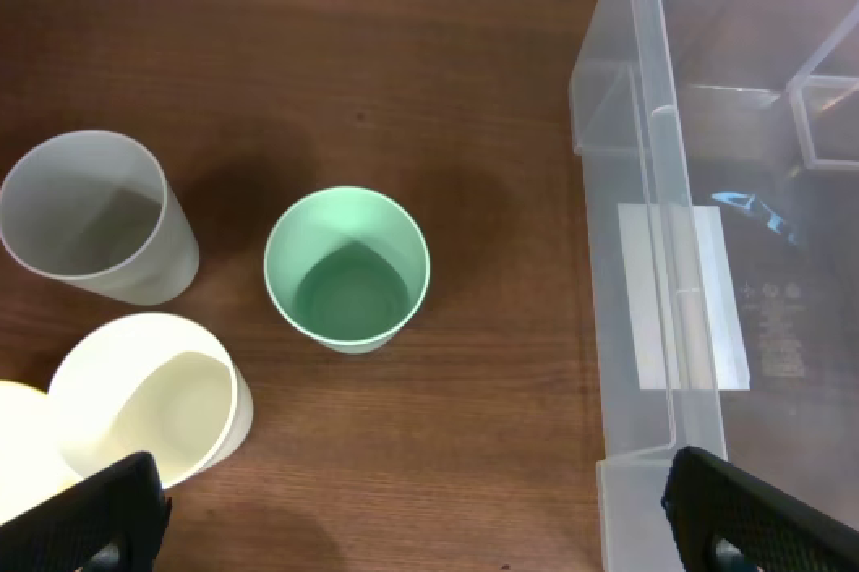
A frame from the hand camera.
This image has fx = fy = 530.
[request] How far must the jaws travel forward to reach the level of the container @ 756,104, in millimeters?
[reply] 342mm
[request] Exercise: find the lateral displacement from the fingertips to the container @ 756,104. Report lengths in millimeters.
[reply] 250mm right
[request] how far forward along the gripper's pointing direction is the mint cup @ 346,250 relative to the finger tips
Report lengths in millimeters.
[reply] 223mm
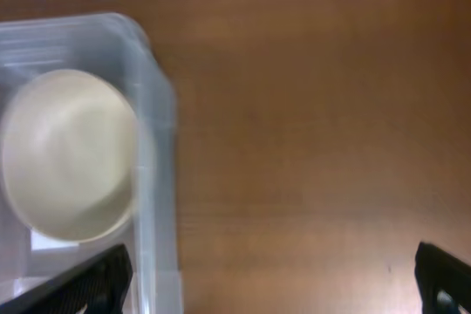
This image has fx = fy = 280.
[request] How far must the jaws travel forward to reach the level of the container @ 96,44, in millimeters?
[reply] 271mm
[request] Exercise: find the lateral displacement from the fingertips to the container @ 96,44. Report lengths in millimeters.
[reply] 196mm left
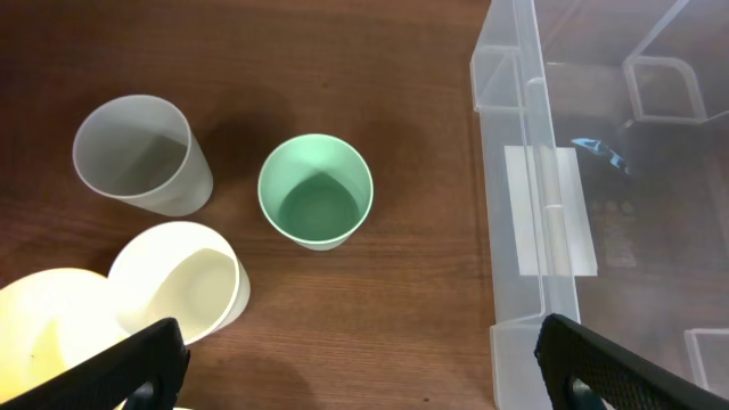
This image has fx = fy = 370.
[request] How far must the jaws travel forward to reach the level of the mint cup @ 314,180, in millimeters?
[reply] 225mm
[request] Exercise: find the lateral displacement from the fingertips to the container @ 600,73. Report lengths in millimeters.
[reply] 253mm right
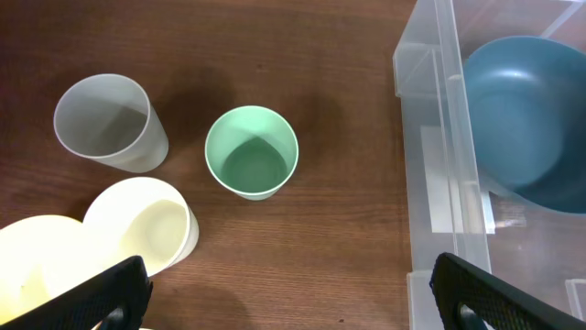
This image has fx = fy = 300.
[request] How far must the jaws travel forward to reach the level of the mint cup @ 251,141, in millimeters?
[reply] 224mm
[request] Exercise: find the lateral displacement from the fingertips to the container @ 519,239. Report lengths in millimeters.
[reply] 248mm right
